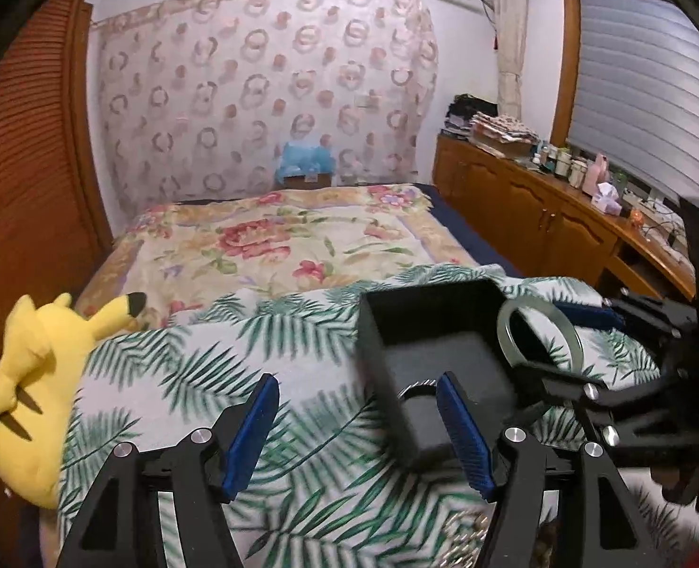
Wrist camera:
Along the camera's viewing axis, pixel <476, 520> is 13.1cm out.
Pixel <398, 186> has a depth from the camera of 139.3cm.
The z-distance from the camera to pixel <215, 228> is 104.5cm.
The distance of pixel <561, 304> from pixel <215, 228> is about 113.4cm.
The estimated depth of pixel <445, 147> from the camera is 189.5cm.
